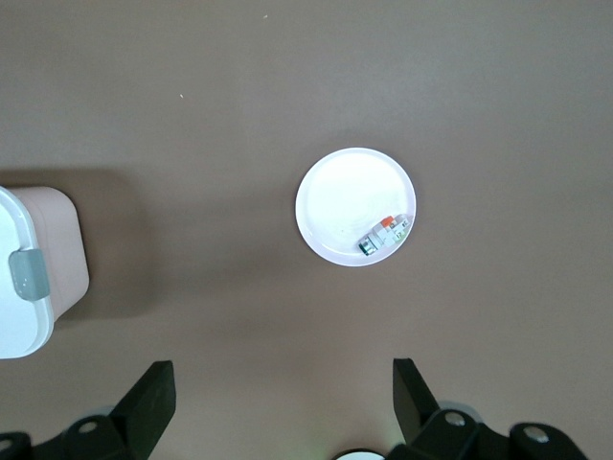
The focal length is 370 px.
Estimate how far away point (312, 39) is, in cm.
53.1
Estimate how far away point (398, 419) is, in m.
0.136
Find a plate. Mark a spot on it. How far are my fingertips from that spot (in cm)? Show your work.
Where the fingertips would meet: pixel (284, 366), depth ≈ 16.4 cm
Plate: pixel (356, 187), depth ≈ 57.6 cm
Forward = object depth - fingertip depth = 57.6 - 16.4 = 41.2 cm
Right of the fingertips ≈ 8.5 cm
Down from the fingertips ≈ -12.8 cm
Total distance = √(forward² + right² + down²) = √(41.2² + 8.5² + (-12.8)²) = 44.0 cm
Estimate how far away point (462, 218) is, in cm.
58.8
